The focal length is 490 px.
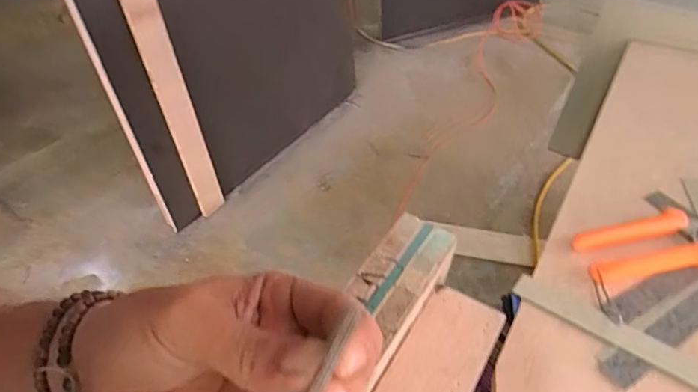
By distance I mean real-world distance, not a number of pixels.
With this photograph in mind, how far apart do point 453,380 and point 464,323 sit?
0.04 meters

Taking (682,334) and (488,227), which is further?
(488,227)

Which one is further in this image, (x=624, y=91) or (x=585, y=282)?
(x=624, y=91)

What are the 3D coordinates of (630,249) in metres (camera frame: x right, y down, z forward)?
(0.213, 0.041, 0.371)

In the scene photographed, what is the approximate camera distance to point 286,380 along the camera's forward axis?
0.15 meters

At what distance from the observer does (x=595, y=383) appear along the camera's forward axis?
0.30m

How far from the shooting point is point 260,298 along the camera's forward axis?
208 mm

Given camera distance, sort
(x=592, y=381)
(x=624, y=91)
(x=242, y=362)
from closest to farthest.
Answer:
1. (x=242, y=362)
2. (x=592, y=381)
3. (x=624, y=91)

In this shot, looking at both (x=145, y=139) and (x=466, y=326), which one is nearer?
(x=466, y=326)

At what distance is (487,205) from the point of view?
6.927ft

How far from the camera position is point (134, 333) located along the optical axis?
7.04 inches

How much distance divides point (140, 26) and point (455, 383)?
66.08 inches

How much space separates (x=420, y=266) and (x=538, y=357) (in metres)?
0.10

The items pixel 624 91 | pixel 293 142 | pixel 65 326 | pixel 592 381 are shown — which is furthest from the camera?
pixel 293 142

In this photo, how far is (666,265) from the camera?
0.36 m

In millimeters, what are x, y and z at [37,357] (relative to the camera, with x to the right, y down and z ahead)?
(-143, 74, 225)

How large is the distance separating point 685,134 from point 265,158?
7.371ft

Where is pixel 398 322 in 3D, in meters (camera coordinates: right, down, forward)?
(0.029, 0.074, 0.285)

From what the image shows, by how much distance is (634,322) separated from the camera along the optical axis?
0.33 meters

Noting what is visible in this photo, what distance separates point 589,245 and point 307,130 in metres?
2.42

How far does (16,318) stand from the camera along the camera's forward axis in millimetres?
258

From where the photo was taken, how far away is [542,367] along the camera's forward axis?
309mm

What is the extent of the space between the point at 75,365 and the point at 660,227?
40.3 centimetres
